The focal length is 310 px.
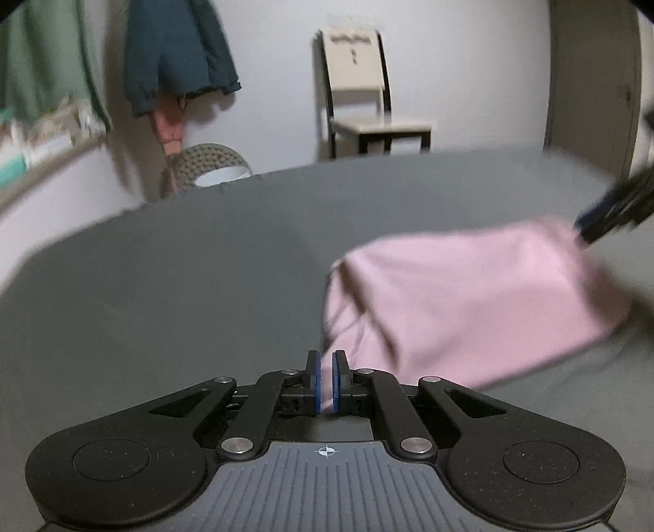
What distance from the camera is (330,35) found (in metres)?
1.20

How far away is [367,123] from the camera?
1.30 metres

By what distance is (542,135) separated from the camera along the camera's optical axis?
6.722ft

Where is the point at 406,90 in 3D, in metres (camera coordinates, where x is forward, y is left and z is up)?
(1.528, -0.470, 1.187)

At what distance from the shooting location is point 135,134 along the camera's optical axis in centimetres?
108.7

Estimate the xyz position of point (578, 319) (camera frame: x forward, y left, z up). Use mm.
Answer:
(256, -278, -34)

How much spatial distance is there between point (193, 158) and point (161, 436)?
63.80 inches

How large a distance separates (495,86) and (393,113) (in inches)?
37.36

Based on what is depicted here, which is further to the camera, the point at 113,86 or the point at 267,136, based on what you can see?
the point at 267,136

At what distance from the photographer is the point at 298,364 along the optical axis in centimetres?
26.9

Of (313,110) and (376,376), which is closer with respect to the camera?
(376,376)

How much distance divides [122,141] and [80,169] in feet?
1.66

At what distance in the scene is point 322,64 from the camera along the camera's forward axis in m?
1.31

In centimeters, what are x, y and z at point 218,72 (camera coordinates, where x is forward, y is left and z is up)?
(103.6, 47.5, 93.7)

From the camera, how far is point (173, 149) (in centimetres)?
105.8

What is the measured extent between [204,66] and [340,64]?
0.73 m

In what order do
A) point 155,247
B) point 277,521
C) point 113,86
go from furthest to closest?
point 113,86
point 155,247
point 277,521

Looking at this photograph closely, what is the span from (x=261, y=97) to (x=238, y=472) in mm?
1655

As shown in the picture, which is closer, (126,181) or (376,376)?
(376,376)

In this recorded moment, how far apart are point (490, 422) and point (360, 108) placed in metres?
1.78

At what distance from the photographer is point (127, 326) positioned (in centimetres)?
30.6

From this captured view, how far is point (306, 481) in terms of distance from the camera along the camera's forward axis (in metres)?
0.05

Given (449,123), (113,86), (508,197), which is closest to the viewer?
(508,197)
